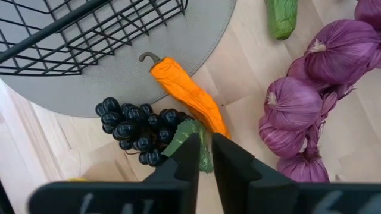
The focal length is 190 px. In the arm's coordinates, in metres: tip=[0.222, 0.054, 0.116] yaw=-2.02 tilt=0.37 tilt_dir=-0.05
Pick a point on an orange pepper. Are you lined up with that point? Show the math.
Orange pepper: pixel (187, 95)
Where the gripper would land: (214, 121)
Error right in the picture ~ -0.030 m
Error up in the picture ~ 0.029 m
Picture right, in the arm's axes = (cos(yaw), sin(yaw)) = (cos(-2.02), sin(-2.02)) = (-0.434, -0.901)
Picture up, in the arm's axes = (-sin(yaw), cos(yaw)) = (0.901, -0.434)
Move = error right * picture right + error up * picture up = -0.030 * (-0.434, -0.901) + 0.029 * (0.901, -0.434) = (0.039, 0.014) m
New position = tip + move = (0.222, 0.054) + (0.039, 0.014) = (0.261, 0.068) m
Distance to move = sqrt(0.039**2 + 0.014**2) = 0.041 m
Lined up (within 0.02 m)? 0.041 >= 0.02, so no
